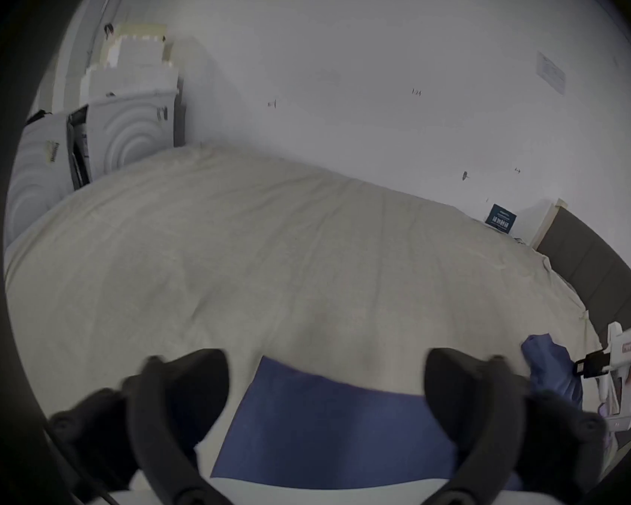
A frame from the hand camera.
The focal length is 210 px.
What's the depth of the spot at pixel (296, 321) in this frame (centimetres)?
26.0 centimetres
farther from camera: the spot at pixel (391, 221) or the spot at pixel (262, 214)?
the spot at pixel (391, 221)
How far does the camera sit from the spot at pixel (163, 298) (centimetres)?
23.8 centimetres
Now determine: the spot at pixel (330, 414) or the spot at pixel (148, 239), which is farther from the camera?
the spot at pixel (148, 239)
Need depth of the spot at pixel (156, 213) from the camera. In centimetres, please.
38.4 centimetres
